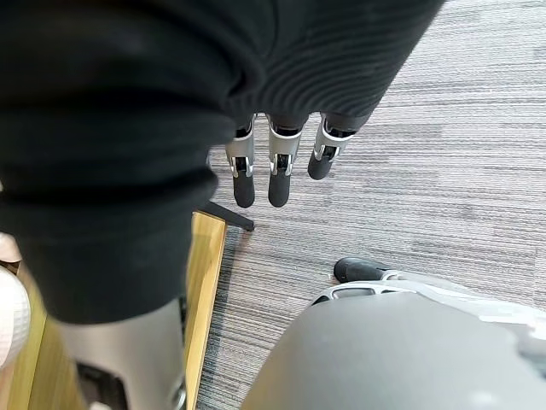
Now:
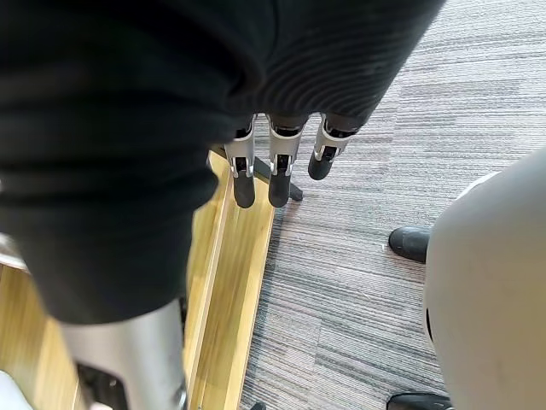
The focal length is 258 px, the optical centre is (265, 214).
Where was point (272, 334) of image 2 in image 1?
[224, 370]
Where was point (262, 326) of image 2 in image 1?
[214, 362]
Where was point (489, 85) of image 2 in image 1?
[416, 129]
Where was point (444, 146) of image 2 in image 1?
[379, 182]
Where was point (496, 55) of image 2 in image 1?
[422, 101]
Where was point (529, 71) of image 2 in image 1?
[450, 117]
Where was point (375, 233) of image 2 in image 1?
[322, 263]
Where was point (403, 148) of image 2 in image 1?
[344, 183]
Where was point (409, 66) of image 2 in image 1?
hidden
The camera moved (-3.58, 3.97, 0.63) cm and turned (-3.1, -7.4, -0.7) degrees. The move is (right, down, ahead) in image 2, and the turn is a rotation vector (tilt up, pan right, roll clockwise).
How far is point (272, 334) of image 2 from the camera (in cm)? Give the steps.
In image 1: (224, 370)
Lens distortion: small
With the camera's turn undone = (224, 370) rotated by (3.1, 7.4, 0.7) degrees = (257, 349)
Shift in x = 257 - 272 = -15 px
Pixels from centre = 257 - 265 = -8 px
Depth = (focal length * move right - pixels from centre * move ahead) / shift = (258 * (-3.58) - (-8) * 0.63) / (-15) = (-923.64 - (-5.04)) / (-15) = -918.6 / (-15) = 61.2 cm
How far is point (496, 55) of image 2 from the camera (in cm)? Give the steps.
In image 1: (422, 101)
Lens distortion: too large to triangulate
Depth by eye: about 47.6 cm
